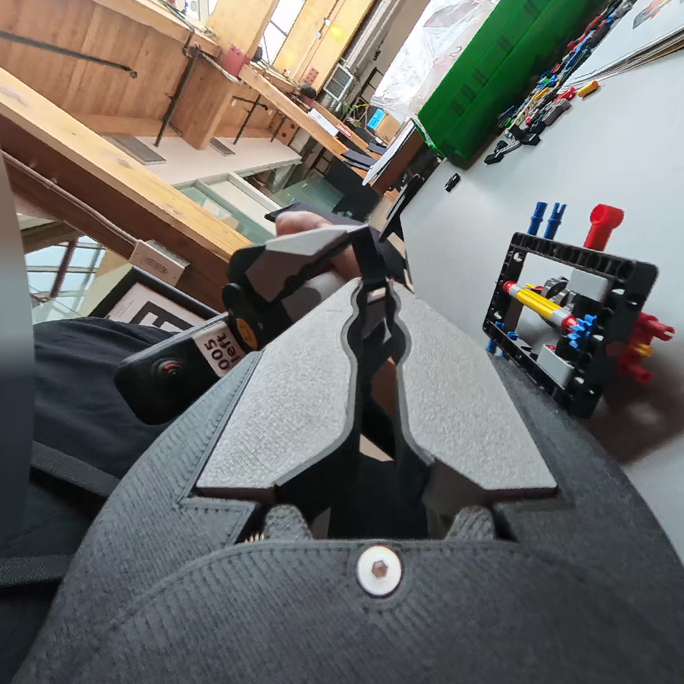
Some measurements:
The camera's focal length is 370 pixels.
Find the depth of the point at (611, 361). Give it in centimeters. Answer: About 11.1 centimeters.
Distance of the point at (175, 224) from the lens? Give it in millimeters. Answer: About 930 millimeters.
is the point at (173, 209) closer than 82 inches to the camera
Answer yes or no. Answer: Yes.
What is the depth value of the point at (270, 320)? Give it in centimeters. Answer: About 25.1 centimeters.
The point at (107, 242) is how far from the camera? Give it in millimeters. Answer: About 961 millimeters.
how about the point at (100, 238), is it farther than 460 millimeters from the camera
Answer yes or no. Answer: Yes.
